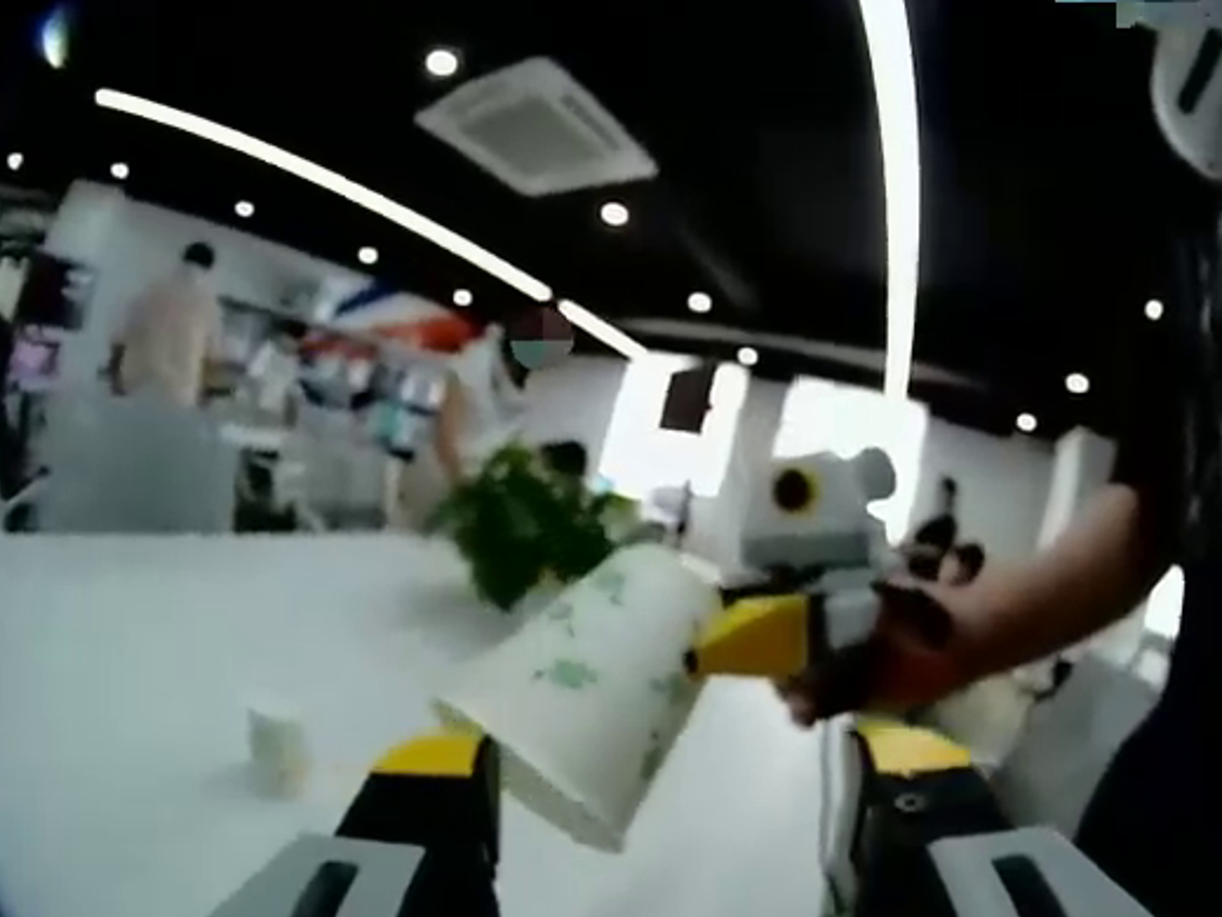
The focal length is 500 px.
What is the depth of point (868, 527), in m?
0.25
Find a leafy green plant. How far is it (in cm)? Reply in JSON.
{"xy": [527, 523], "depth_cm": 72.0}
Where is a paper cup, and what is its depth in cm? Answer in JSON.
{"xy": [586, 699], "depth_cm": 11.9}
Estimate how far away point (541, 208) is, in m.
3.32
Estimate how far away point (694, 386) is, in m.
2.26
